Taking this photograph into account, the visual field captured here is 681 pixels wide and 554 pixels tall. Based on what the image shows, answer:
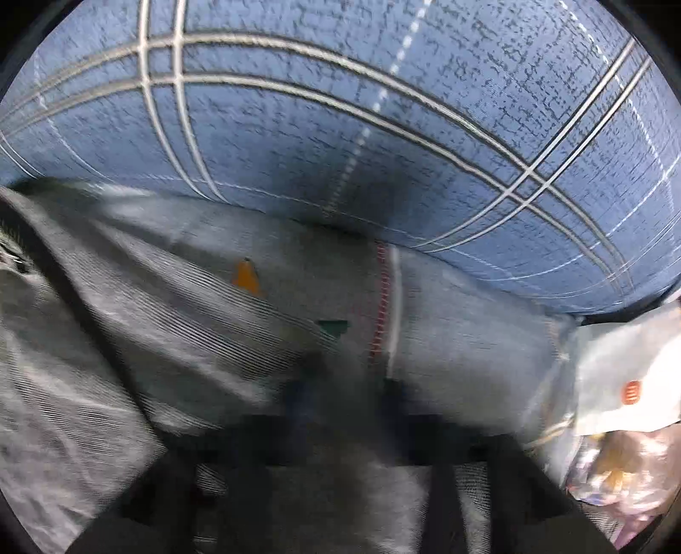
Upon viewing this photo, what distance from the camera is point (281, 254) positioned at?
0.504ft

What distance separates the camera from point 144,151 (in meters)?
0.095

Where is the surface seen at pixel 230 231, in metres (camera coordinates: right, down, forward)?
(-0.066, -0.036, 0.145)

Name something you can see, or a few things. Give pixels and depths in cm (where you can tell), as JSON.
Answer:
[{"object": "pants", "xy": [162, 315], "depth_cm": 11.5}, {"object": "plastic bag", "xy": [617, 384]}]

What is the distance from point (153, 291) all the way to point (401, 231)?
0.152 metres

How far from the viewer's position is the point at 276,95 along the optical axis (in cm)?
7.4

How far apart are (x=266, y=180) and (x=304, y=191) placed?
2.2cm

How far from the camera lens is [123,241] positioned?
11.3 cm

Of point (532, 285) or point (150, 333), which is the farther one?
point (532, 285)

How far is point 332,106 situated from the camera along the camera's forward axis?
0.259 ft

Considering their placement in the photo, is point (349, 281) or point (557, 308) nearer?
point (349, 281)

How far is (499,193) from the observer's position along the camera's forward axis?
0.107 metres

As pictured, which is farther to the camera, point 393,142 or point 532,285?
point 532,285

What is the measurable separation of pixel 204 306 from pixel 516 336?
0.264 metres

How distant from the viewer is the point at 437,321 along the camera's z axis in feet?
0.586

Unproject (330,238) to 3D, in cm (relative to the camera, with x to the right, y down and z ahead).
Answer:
(-0.6, -3.4, 16.8)

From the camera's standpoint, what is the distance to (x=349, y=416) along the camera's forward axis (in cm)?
13.7

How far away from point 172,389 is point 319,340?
8.8 cm
